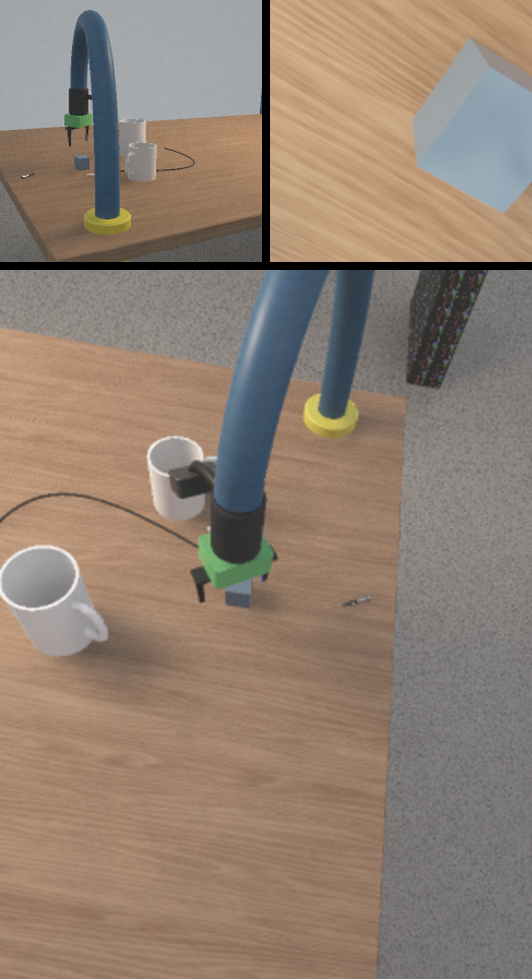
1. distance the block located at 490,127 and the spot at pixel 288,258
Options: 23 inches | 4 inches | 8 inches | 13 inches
4 inches
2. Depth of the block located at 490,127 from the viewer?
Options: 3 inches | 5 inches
5 inches
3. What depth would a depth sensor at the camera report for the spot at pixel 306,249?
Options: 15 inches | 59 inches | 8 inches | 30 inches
8 inches
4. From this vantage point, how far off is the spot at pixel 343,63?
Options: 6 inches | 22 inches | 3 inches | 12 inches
6 inches
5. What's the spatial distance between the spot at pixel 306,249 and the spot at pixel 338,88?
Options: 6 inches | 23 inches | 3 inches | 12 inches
3 inches
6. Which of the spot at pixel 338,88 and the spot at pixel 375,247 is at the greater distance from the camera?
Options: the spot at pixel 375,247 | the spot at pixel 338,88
the spot at pixel 375,247
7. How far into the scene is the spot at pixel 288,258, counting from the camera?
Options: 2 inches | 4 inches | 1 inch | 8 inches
8 inches
